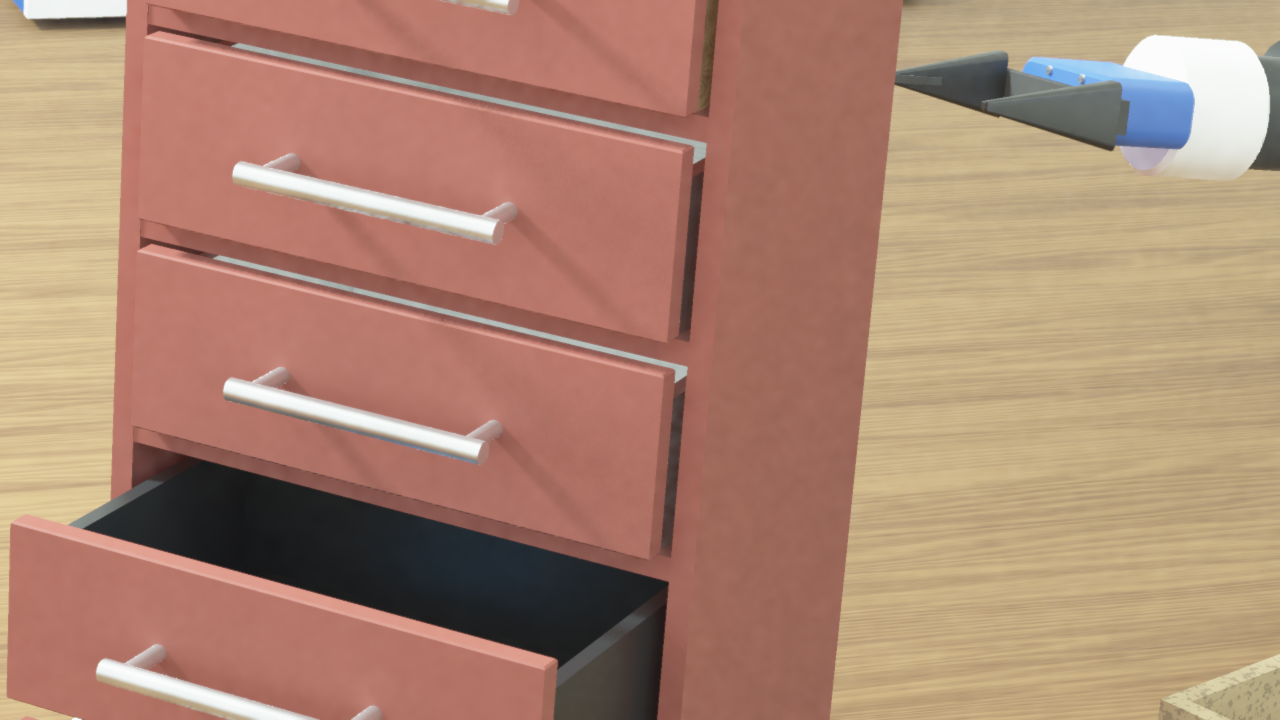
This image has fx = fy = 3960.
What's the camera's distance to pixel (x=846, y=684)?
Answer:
approximately 2.18 m
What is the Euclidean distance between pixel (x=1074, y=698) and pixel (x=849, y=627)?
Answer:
approximately 0.14 m
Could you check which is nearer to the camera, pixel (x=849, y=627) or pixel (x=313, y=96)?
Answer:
pixel (x=313, y=96)
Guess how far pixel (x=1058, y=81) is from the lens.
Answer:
approximately 2.01 m
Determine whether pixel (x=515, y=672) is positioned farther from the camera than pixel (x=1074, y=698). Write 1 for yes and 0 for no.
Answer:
0
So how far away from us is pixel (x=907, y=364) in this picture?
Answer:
approximately 2.67 m
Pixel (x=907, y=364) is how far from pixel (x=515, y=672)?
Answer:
approximately 1.02 m
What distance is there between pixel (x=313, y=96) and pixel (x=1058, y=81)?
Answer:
approximately 0.43 m
